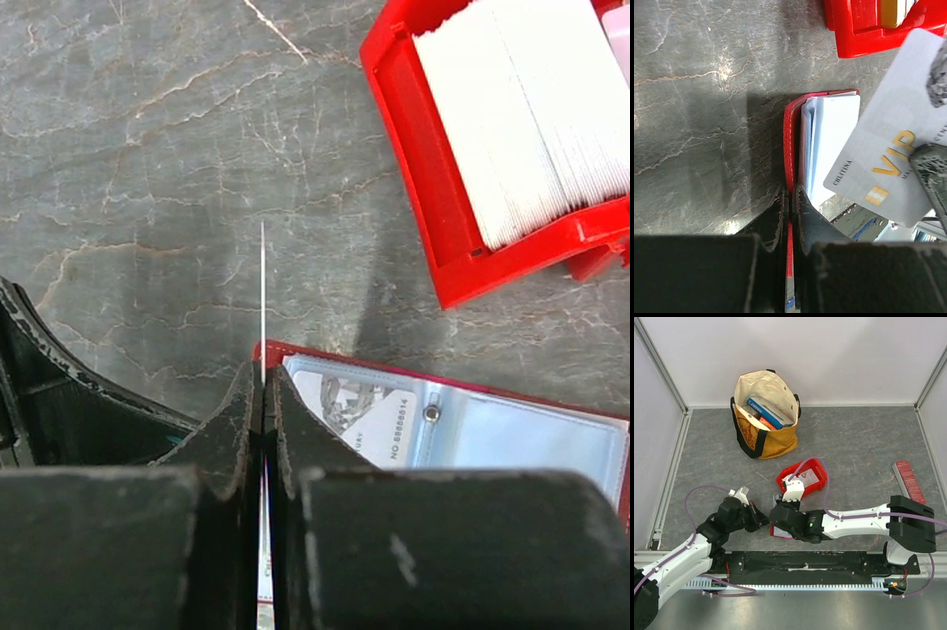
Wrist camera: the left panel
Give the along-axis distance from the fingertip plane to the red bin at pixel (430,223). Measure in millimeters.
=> To be level with the red bin at pixel (430,223), the gripper must still advance 71 millimetres.
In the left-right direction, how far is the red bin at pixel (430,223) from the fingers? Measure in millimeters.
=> Laterally, the red bin at pixel (430,223) lies away from the gripper tips by 65 millimetres to the right.
